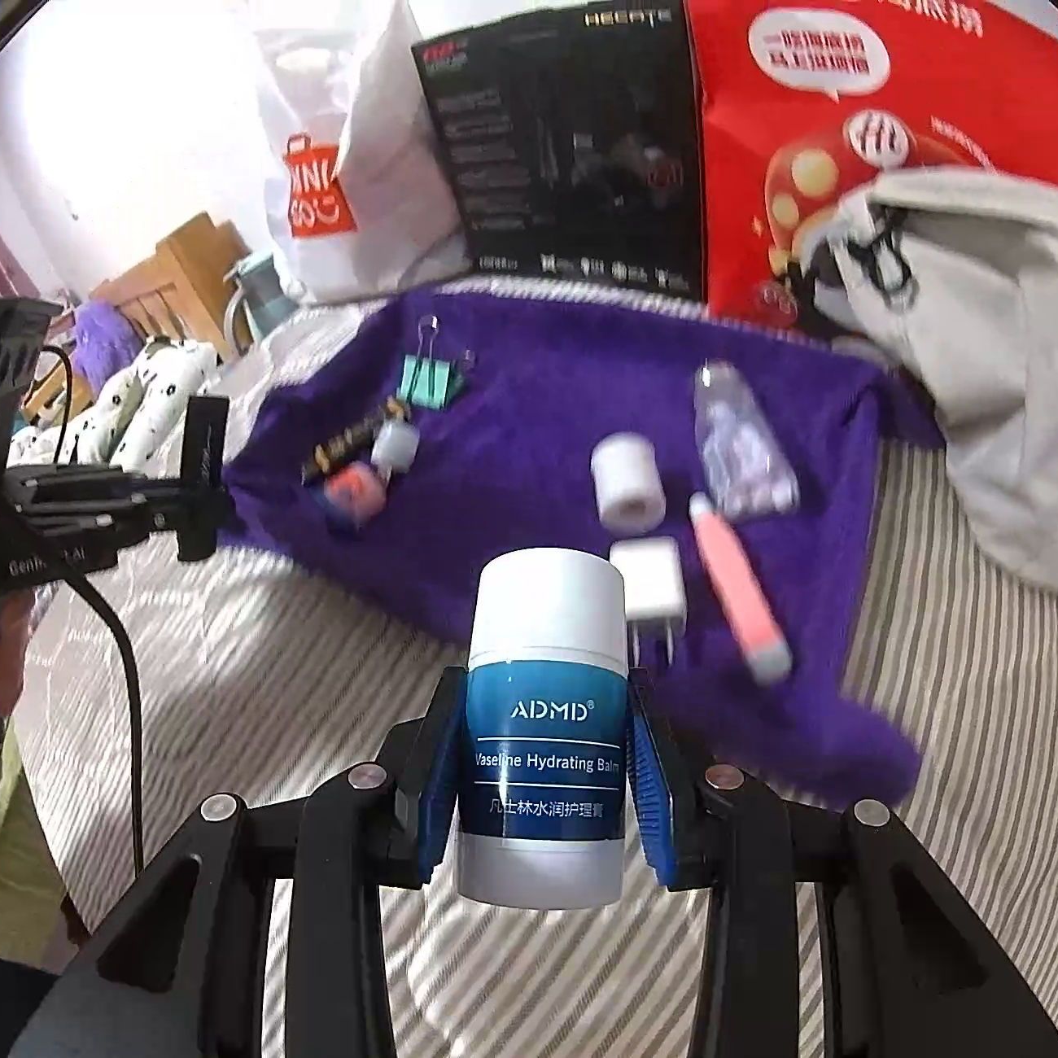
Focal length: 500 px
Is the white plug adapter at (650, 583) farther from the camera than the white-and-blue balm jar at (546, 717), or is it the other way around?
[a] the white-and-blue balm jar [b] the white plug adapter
[b] the white plug adapter
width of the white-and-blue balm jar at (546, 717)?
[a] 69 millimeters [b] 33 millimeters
[b] 33 millimeters
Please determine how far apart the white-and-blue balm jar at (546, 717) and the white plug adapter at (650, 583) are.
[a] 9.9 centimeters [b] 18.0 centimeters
[a] 9.9 centimeters
